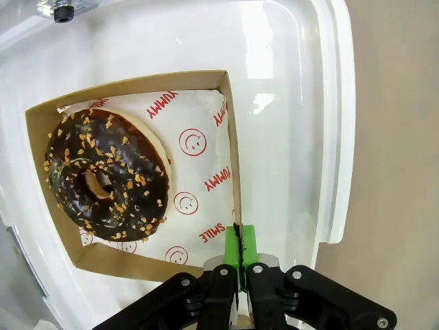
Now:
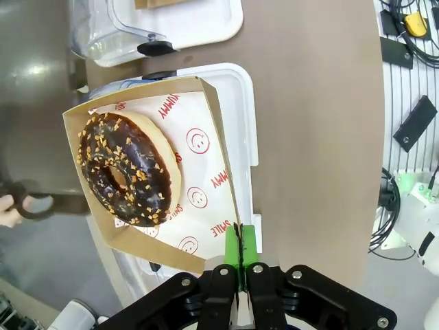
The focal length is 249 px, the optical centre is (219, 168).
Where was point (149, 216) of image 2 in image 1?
moved
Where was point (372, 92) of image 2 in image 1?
out of view
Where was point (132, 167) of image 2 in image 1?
moved
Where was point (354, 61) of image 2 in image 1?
out of view
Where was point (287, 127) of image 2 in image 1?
[400, 143]
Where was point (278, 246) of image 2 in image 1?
out of view
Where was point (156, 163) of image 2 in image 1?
moved
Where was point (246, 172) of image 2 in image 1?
[302, 251]
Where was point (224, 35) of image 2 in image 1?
out of view
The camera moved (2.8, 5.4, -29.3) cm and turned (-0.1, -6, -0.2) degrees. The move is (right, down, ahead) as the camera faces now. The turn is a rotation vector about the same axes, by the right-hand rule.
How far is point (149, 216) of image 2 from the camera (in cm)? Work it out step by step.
Same point in image 1: it moved, so can't triangulate
Depth by eye ≈ 16.4 cm
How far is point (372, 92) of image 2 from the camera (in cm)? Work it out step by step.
Same point in image 1: out of view, so can't triangulate
Depth by eye ≈ 37.3 cm
